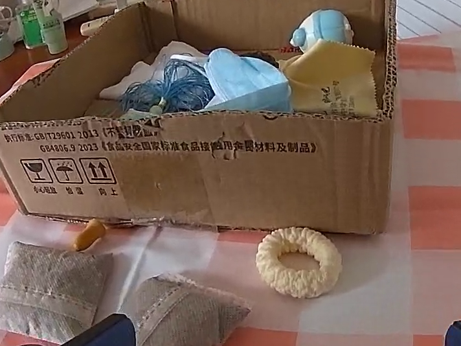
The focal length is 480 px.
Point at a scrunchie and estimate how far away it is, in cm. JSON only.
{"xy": [292, 240], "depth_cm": 26.3}
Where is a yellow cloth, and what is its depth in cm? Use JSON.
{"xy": [331, 80], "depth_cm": 35.0}
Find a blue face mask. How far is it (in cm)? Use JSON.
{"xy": [245, 76], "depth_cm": 29.9}
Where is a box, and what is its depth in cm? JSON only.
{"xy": [209, 167], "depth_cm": 25.2}
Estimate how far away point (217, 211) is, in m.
0.272
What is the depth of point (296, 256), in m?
0.266
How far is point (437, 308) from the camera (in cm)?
23.0
